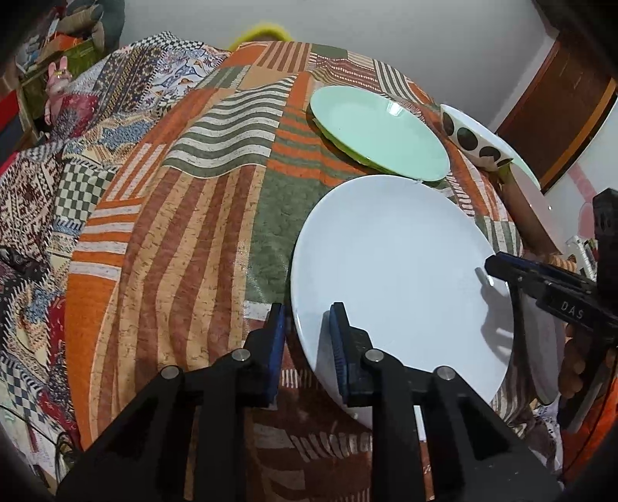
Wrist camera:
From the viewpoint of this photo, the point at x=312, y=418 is 10cm away.
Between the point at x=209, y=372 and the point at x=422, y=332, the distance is 13cm.
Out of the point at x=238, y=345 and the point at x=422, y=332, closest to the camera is the point at x=238, y=345.
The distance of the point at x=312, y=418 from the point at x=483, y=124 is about 260cm.
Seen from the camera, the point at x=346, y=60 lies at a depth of 51cm.
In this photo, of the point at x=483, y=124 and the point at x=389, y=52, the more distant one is the point at x=483, y=124.
